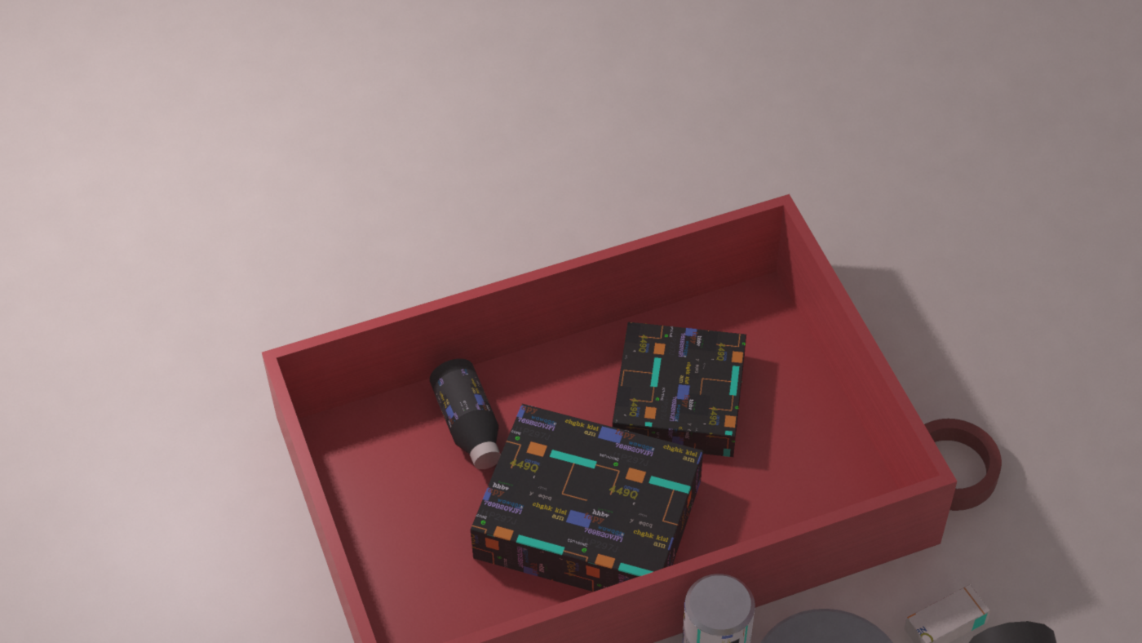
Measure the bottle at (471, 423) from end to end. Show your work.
True span ≈ 12.7 cm
Edge pixels: (446, 361), (490, 467)
Span in the image = √((490 - 446)² + (467 - 361)²) = 115 px
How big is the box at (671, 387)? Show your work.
True span ≈ 12.9 cm
Edge pixels: (619, 382), (739, 395)
Span in the image = √((739 - 619)² + (395 - 382)²) = 121 px
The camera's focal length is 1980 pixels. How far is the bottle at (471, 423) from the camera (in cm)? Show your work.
Distance = focal length × true span / span in the image = 1980 × 12.7 / 115 = 218.7 cm
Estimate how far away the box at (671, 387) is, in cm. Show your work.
Distance = focal length × true span / span in the image = 1980 × 12.9 / 121 = 211.1 cm
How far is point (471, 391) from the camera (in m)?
2.105
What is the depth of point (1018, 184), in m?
2.338
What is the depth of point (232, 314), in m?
2.236
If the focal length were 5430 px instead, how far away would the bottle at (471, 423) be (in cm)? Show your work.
Distance = focal length × true span / span in the image = 5430 × 12.7 / 115 = 599.7 cm
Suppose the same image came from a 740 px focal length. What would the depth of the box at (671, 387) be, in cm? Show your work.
Distance = focal length × true span / span in the image = 740 × 12.9 / 121 = 78.9 cm
